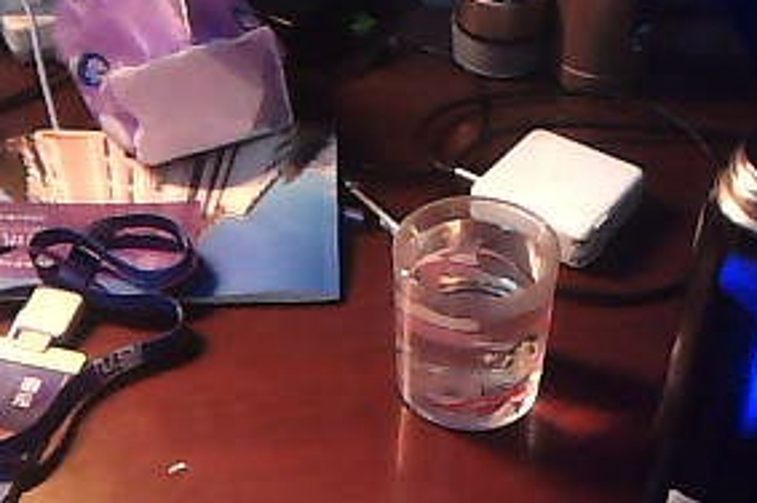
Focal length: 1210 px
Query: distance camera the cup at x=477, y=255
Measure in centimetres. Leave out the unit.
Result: 58.6
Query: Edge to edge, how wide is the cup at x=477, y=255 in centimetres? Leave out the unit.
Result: 7.3
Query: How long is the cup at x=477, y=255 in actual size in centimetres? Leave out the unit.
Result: 11.4
